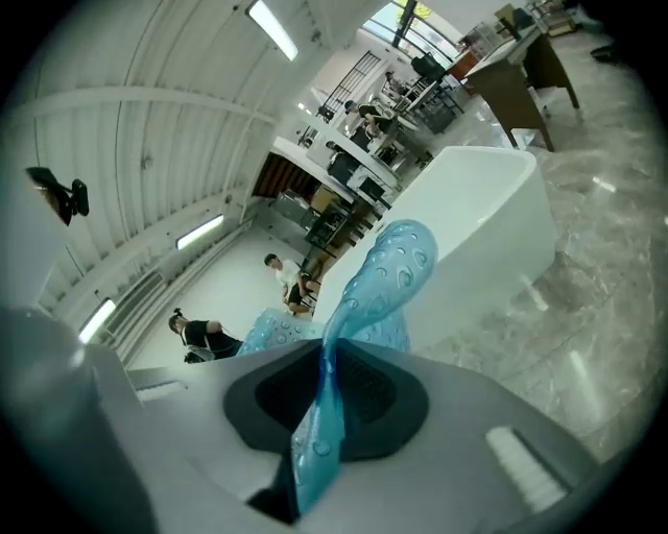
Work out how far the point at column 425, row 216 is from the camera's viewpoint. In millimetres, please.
673 mm
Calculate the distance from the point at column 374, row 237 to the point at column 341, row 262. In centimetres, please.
40.9 cm
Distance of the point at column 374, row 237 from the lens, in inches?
42.4 in
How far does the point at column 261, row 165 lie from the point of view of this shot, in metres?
3.099 m
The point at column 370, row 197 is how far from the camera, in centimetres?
276.9 cm
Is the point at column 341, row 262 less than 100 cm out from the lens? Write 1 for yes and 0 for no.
0
